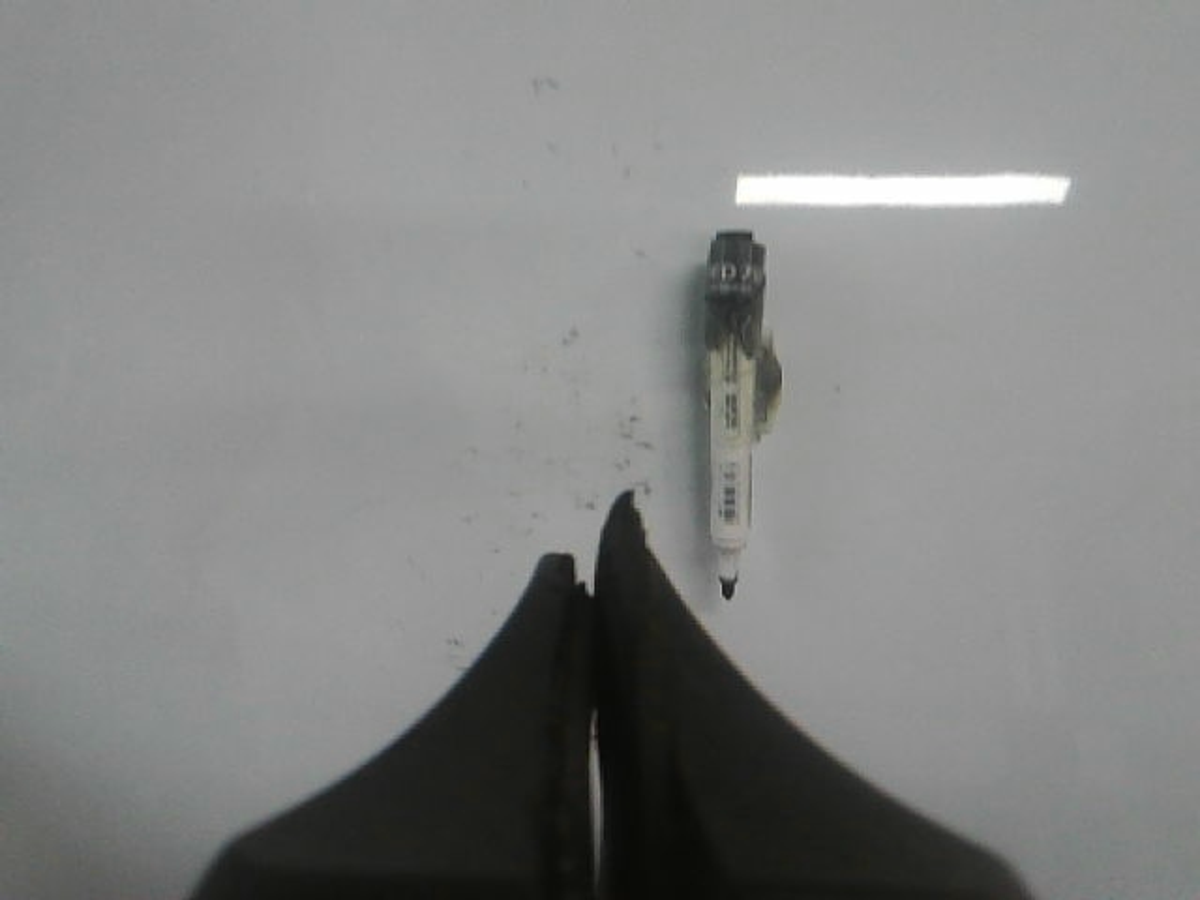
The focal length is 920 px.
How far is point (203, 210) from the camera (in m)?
0.344
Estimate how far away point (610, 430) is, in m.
0.349
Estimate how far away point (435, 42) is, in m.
0.324
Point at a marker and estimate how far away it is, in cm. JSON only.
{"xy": [743, 370], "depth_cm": 31.6}
